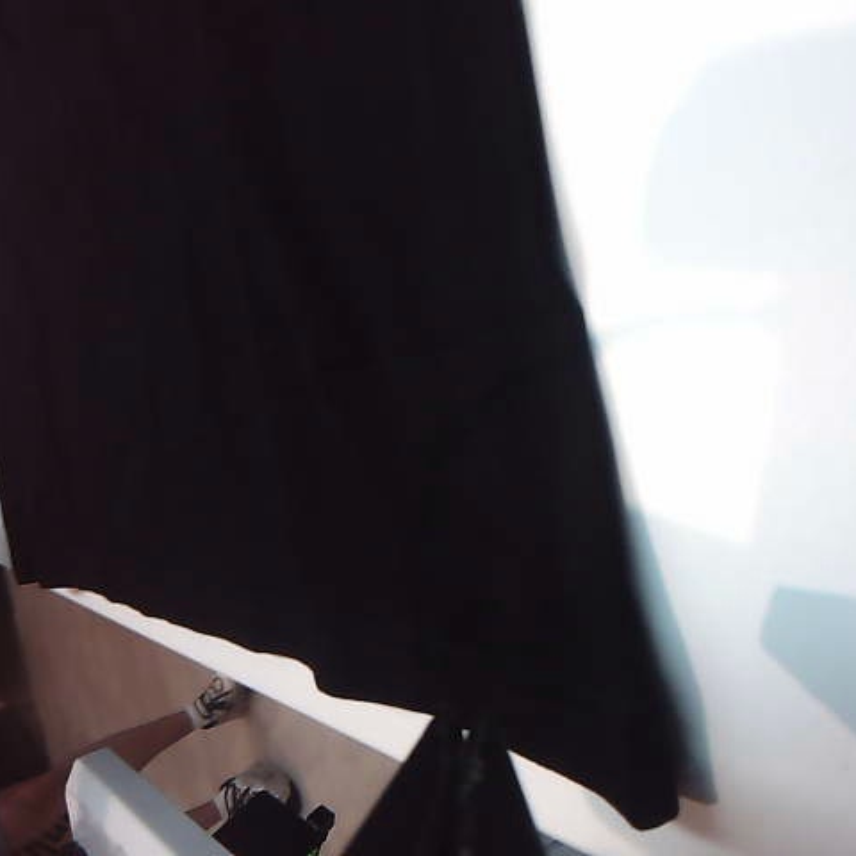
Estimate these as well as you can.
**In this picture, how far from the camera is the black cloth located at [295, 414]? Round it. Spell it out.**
Twenty-one centimetres.

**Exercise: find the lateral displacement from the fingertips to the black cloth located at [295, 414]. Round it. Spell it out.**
Six centimetres to the left.

